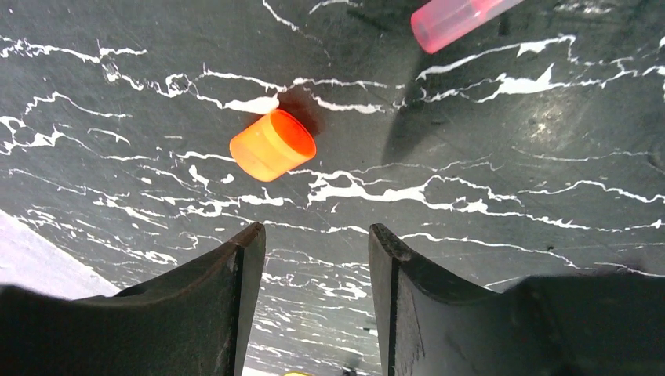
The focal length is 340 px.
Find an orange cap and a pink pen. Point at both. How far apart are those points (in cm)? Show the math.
Orange cap: at (273, 146), depth ≈ 13.9 cm
Pink pen: at (446, 19), depth ≈ 9.0 cm
Gap in the image plane ≈ 6.1 cm
Depth gap = 13.9 - 9.0 = 4.9 cm
Total distance = sqrt(gap in the image plane^2 + depth gap^2) = sqrt(6.1^2 + 4.9^2) = 7.8 cm
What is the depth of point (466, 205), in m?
0.16
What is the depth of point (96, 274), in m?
0.47
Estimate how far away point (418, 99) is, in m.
0.12
